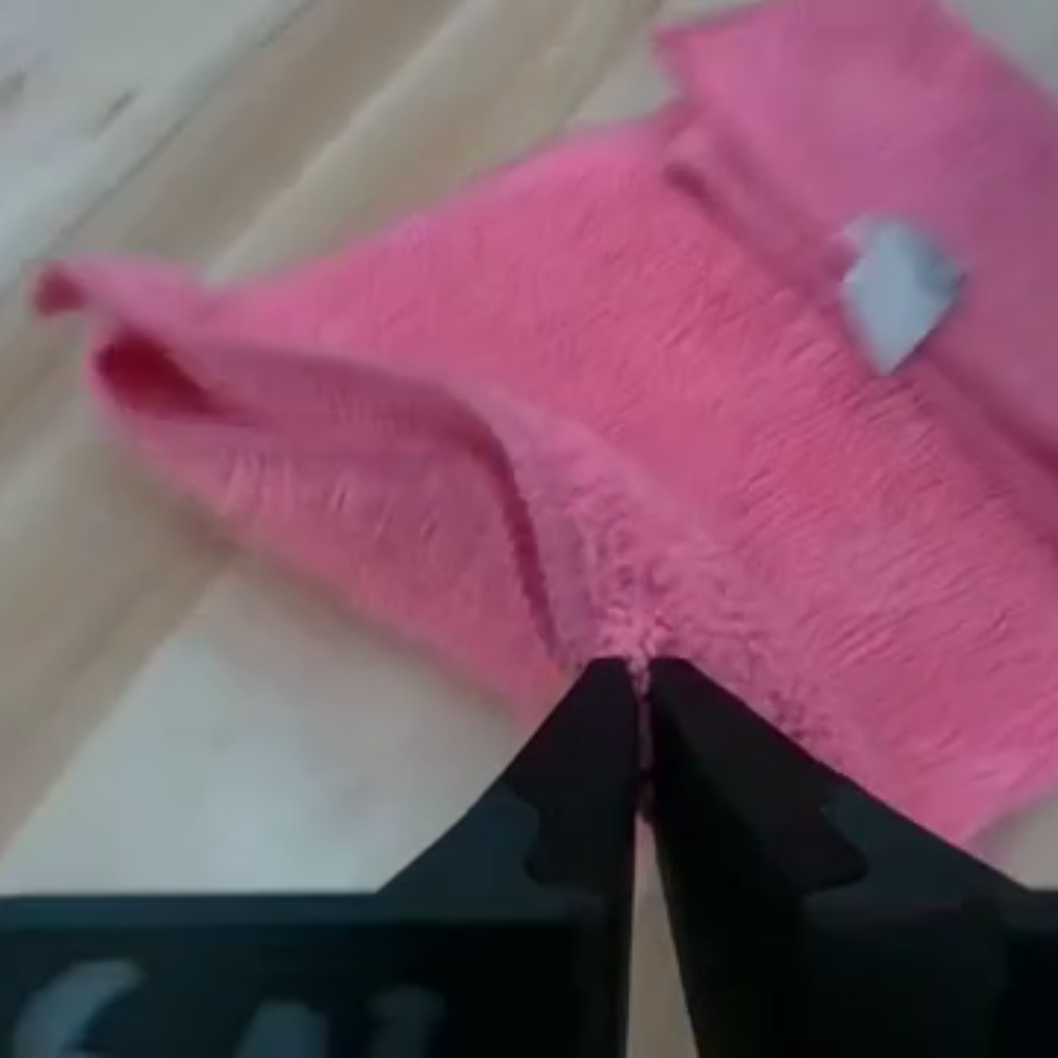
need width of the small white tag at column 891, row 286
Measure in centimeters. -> 2.4 centimeters or so.
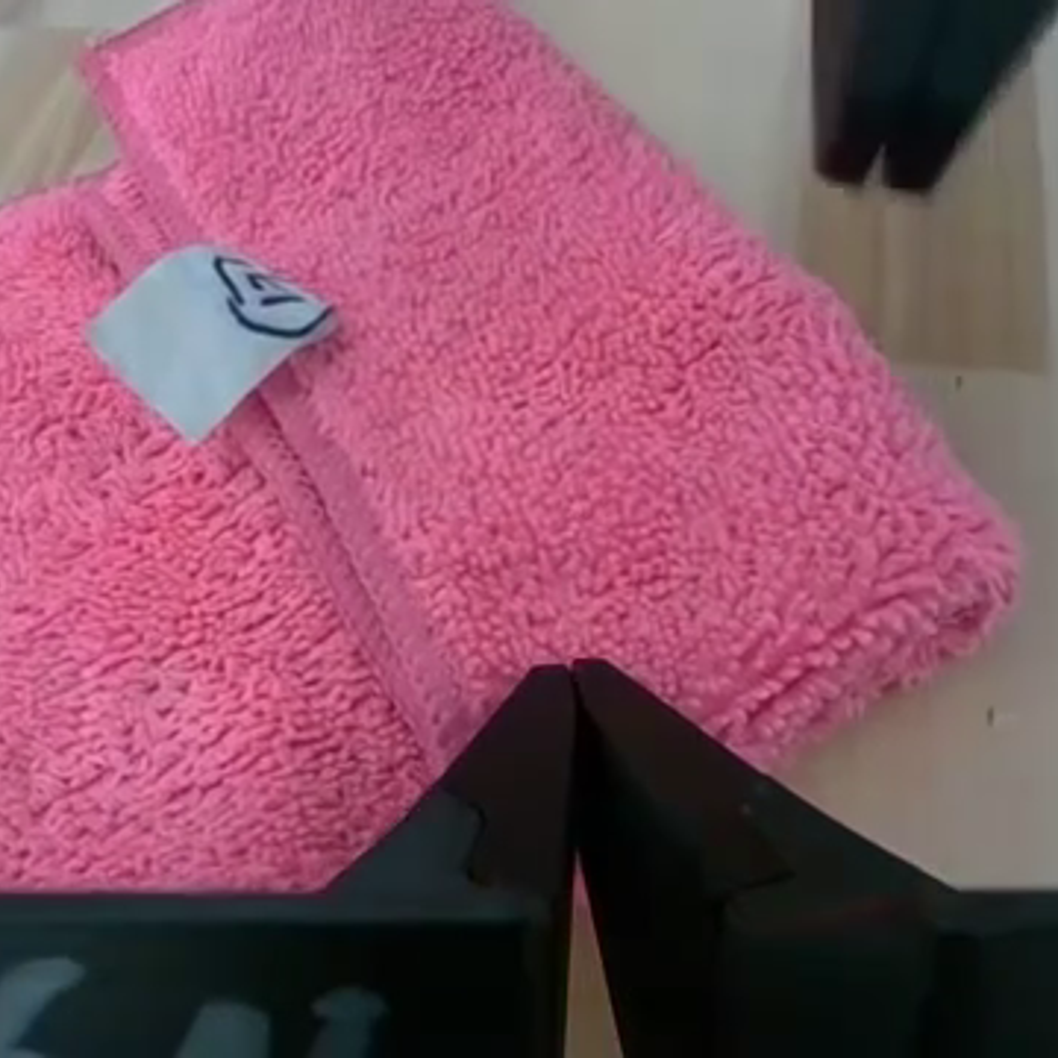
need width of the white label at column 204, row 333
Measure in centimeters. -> 2.7 centimeters or so.
